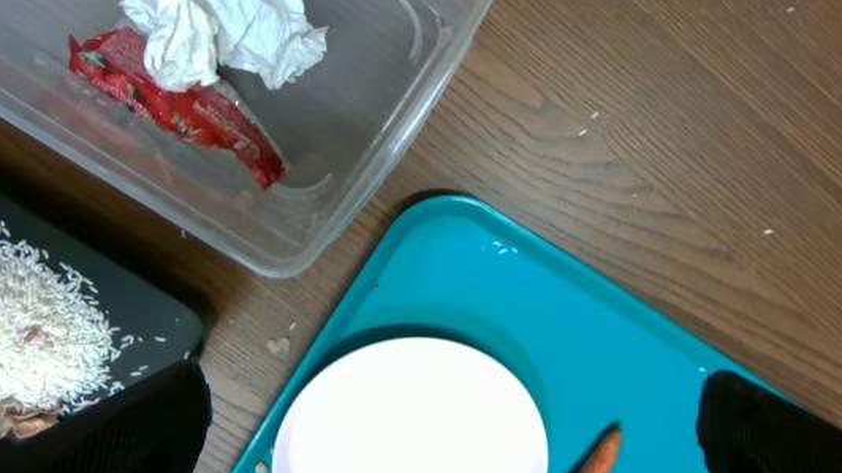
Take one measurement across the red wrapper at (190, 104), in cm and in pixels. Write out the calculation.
Physical span ≈ 12.1 cm
Edges: (84, 43), (278, 155)
Span in pixels = √((278 − 84)² + (155 − 43)²) = 224 px
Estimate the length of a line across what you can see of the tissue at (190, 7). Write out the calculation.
Physical span ≈ 10.1 cm
Edges: (122, 7), (304, 7)
Span in pixels = 304 − 122 = 182 px
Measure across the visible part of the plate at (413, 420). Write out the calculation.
Physical span ≈ 17.1 cm
Edges: (287, 414), (538, 414)
Span in pixels = 538 − 287 = 251 px
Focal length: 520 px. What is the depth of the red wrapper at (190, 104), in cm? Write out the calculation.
Depth = focal length × physical span / span in pixels = 520 × 12.1 / 224 = 28.1 cm
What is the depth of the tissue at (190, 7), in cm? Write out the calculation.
Depth = focal length × physical span / span in pixels = 520 × 10.1 / 182 = 28.9 cm
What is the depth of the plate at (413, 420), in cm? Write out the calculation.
Depth = focal length × physical span / span in pixels = 520 × 17.1 / 251 = 35.4 cm
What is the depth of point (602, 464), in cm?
37.7
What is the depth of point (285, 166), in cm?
31.9
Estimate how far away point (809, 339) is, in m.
0.399
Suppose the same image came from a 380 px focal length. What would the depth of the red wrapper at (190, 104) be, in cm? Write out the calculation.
Depth = focal length × physical span / span in pixels = 380 × 12.1 / 224 = 20.5 cm
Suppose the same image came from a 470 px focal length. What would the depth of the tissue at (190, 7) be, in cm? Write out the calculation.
Depth = focal length × physical span / span in pixels = 470 × 10.1 / 182 = 26.1 cm
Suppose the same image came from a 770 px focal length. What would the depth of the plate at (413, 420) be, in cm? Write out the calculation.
Depth = focal length × physical span / span in pixels = 770 × 17.1 / 251 = 52.5 cm
